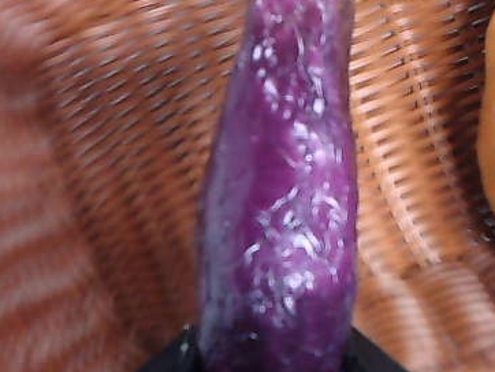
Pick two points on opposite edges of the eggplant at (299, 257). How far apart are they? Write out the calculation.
Physical size ≈ 2.6 cm
Edges: (198, 257), (356, 257)
Size in the image = 356 - 198 = 158 px
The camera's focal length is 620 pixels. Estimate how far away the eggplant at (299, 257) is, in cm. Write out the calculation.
Distance from the camera = focal length × physical size / size in the image = 620 × 2.6 / 158 = 10.2 cm
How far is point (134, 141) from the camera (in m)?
0.249
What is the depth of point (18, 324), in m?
0.216
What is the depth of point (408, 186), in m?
0.233
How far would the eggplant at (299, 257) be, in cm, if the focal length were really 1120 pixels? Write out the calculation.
Distance from the camera = focal length × physical size / size in the image = 1120 × 2.6 / 158 = 18.4 cm
